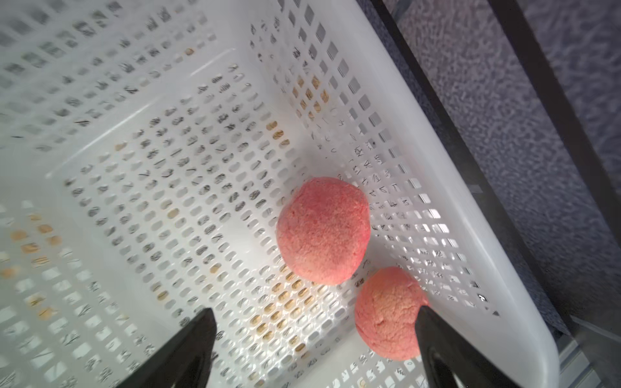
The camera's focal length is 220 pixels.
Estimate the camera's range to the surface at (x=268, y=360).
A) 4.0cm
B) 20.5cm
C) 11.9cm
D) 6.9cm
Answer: B) 20.5cm
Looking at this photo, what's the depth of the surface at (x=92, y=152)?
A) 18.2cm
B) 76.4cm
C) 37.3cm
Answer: A) 18.2cm
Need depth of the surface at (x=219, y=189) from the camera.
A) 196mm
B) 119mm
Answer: A) 196mm
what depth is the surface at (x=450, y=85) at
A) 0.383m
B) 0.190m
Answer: B) 0.190m
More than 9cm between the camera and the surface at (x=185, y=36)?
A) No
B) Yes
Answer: B) Yes
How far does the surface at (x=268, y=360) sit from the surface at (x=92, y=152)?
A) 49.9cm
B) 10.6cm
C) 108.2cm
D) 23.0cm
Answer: D) 23.0cm
